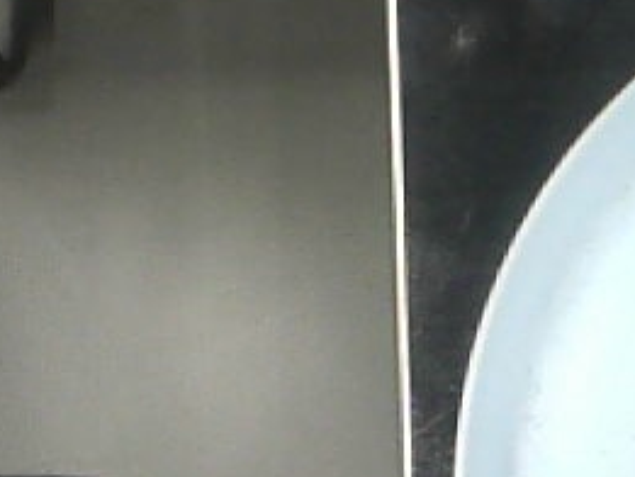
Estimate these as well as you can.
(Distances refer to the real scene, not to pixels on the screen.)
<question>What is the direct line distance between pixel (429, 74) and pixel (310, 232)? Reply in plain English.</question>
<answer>Around 838 mm, point to point.</answer>
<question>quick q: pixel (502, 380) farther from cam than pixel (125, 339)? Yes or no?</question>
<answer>No.</answer>
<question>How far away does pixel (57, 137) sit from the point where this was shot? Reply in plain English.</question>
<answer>Estimated at 1119 mm.</answer>
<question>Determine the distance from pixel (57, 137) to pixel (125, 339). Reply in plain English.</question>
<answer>Just about 199 mm.</answer>
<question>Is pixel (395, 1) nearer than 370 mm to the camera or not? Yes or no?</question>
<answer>Yes.</answer>
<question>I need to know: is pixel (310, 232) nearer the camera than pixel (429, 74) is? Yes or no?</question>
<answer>No.</answer>
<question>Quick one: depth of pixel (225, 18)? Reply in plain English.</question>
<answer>Its depth is about 1117 mm.</answer>
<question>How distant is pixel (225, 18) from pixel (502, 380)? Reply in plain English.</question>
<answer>I'd say 945 mm.</answer>
